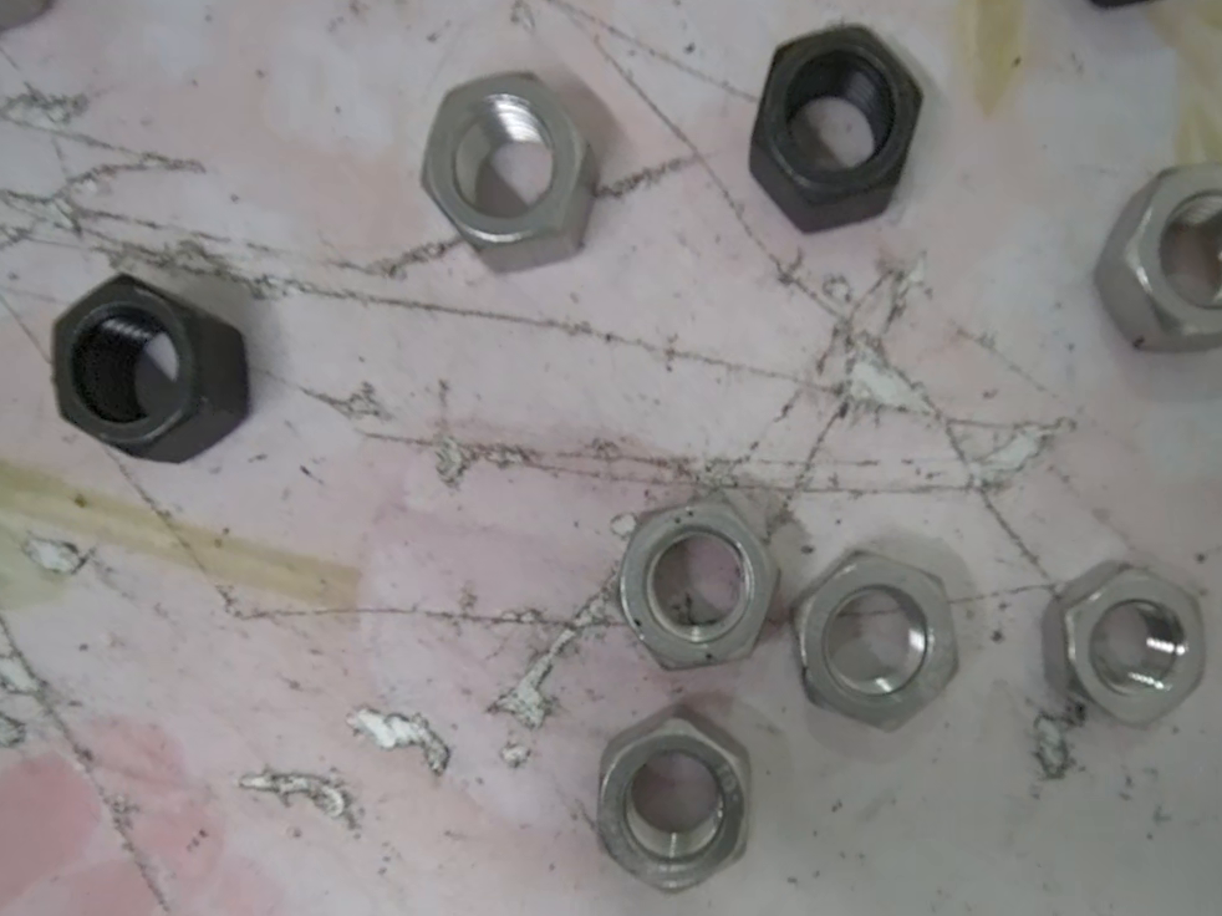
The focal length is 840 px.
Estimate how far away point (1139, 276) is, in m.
0.127
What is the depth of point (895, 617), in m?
0.140
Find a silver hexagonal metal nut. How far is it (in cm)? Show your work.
Pixel: (1135, 682)
Edges: (1050, 603), (1199, 678)
Apparent size = √((1199 − 1050)² + (678 − 603)²) = 167 px
Actual size ≈ 2.6 cm
Distance = focal length × actual size / apparent size = 840 × 2.6 / 167 = 13.1 cm
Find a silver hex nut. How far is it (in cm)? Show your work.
Pixel: (879, 698)
Edges: (796, 609), (956, 670)
Apparent size = √((956 − 796)² + (670 − 609)²) = 171 px
Actual size ≈ 2.8 cm
Distance = focal length × actual size / apparent size = 840 × 2.8 / 171 = 13.8 cm
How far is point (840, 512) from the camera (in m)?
0.140
